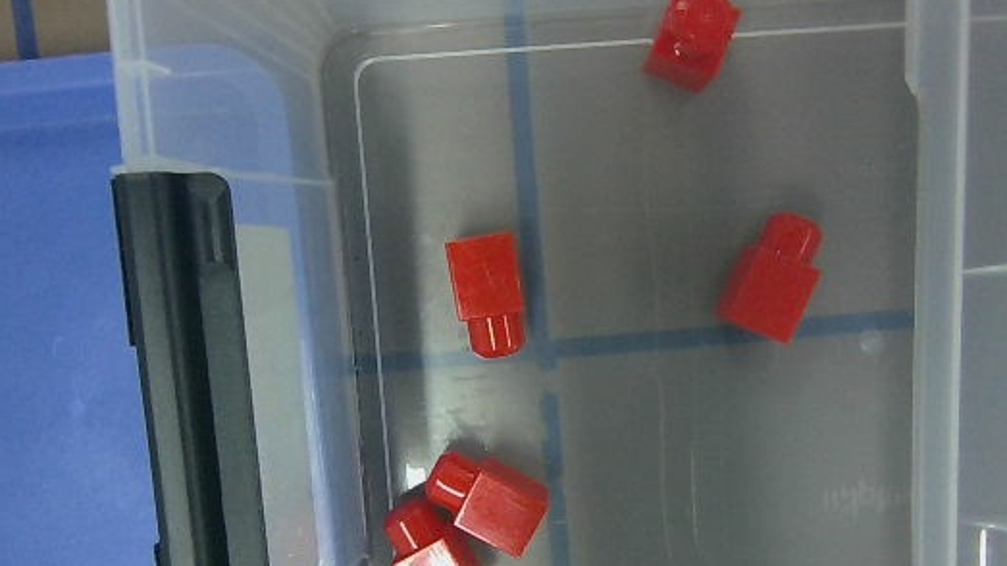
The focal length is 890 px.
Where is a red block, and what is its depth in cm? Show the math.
Position in the image: (493, 499)
Edges: (431, 471), (538, 525)
Size in the image = √((538 - 431)² + (525 - 471)²) = 120 px
Real size ≈ 5.7 cm
Depth = focal length · real size / size in the image = 890 · 5.7 / 120 = 42.3 cm
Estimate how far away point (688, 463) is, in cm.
44.8
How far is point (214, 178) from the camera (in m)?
0.281
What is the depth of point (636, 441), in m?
0.448
